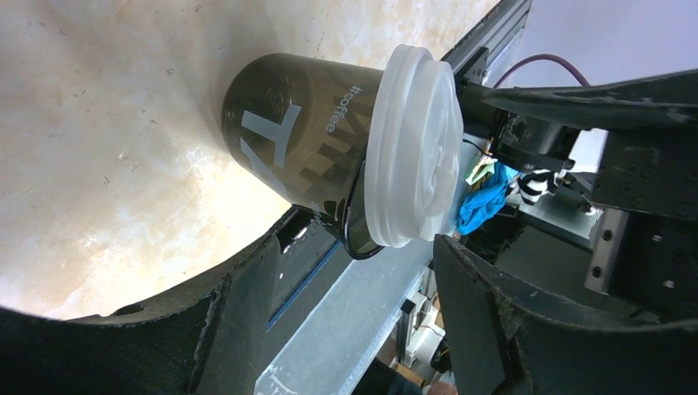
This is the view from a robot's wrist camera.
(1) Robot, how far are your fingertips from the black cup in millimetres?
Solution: The gap between the jaw tips and the black cup is about 63 millimetres.
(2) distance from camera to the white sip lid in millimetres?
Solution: The scene depth at the white sip lid is 122 millimetres.
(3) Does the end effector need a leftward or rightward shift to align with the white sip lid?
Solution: With respect to the fingers, the white sip lid is located on the right.
